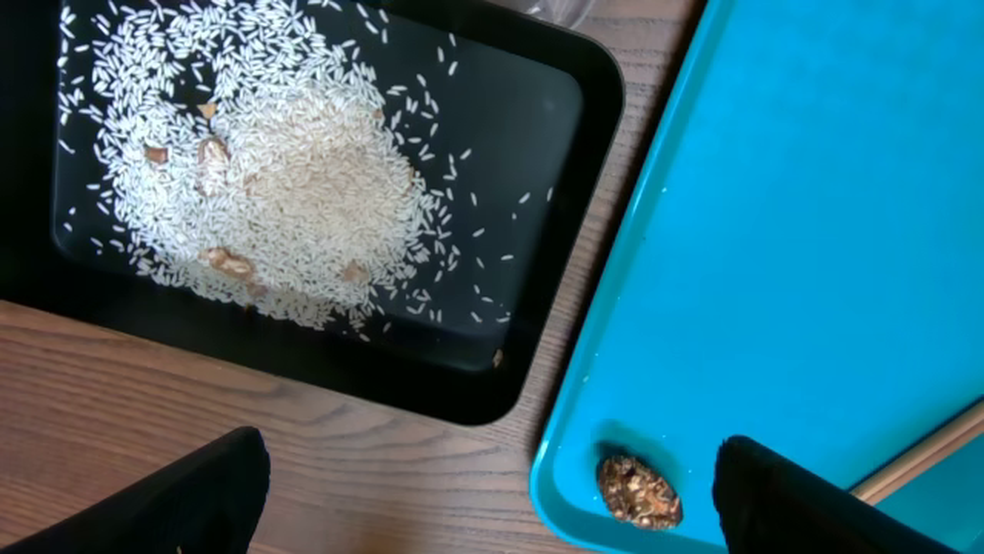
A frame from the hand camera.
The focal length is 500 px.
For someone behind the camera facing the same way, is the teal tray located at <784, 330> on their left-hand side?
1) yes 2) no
2
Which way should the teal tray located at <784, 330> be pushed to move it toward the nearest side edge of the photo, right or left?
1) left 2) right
2
